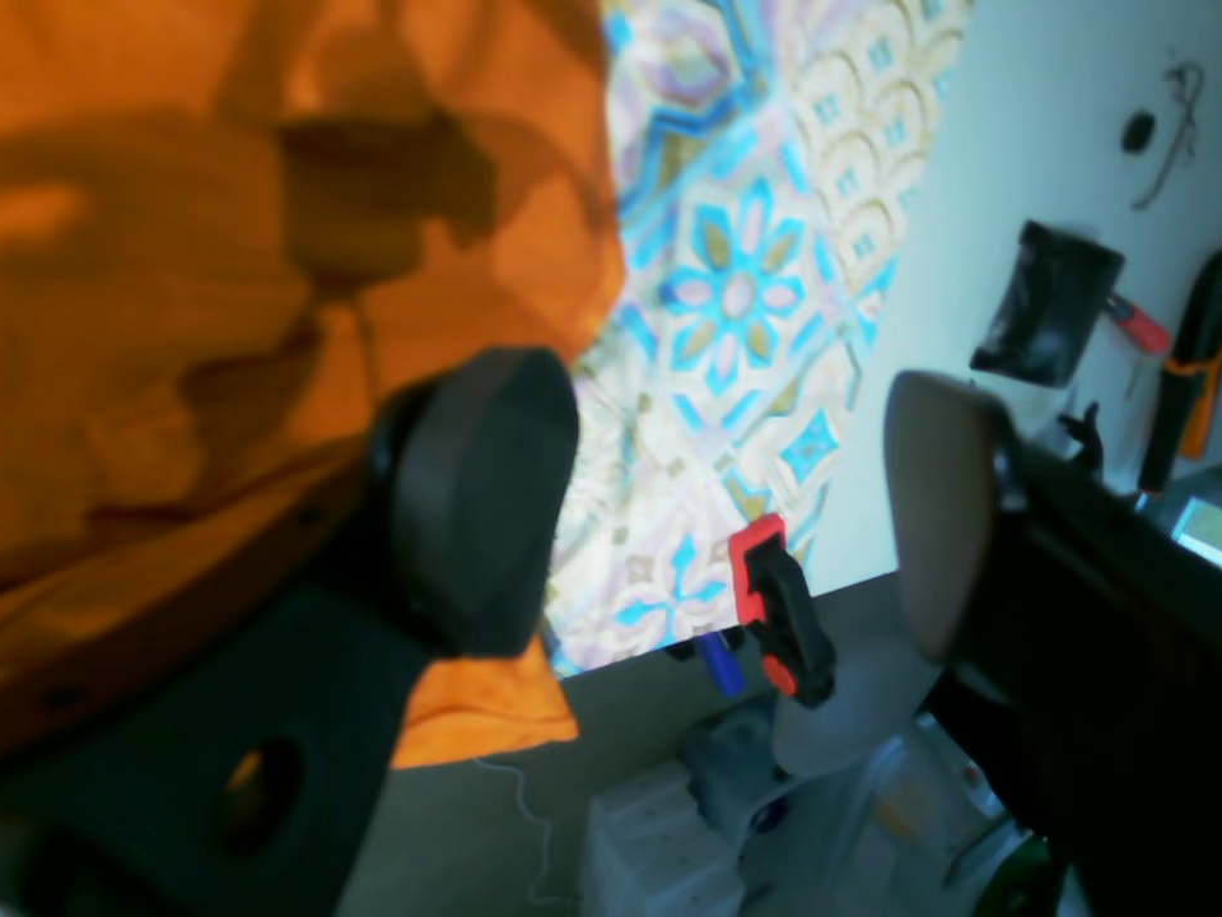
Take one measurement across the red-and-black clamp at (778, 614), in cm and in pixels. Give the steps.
Real size ≈ 9.1 cm
Edges: (744, 529), (815, 705)
Size in pixels = √((815 − 744)² + (705 − 529)²) = 190 px
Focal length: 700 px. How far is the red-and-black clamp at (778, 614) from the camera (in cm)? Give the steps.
Depth = focal length × real size ÷ size in pixels = 700 × 9.1 ÷ 190 = 33.5 cm
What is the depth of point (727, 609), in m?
0.330
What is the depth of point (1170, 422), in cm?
56.6
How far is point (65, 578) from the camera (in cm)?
15.6
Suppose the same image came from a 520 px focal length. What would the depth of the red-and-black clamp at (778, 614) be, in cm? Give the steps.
Depth = focal length × real size ÷ size in pixels = 520 × 9.1 ÷ 190 = 24.9 cm
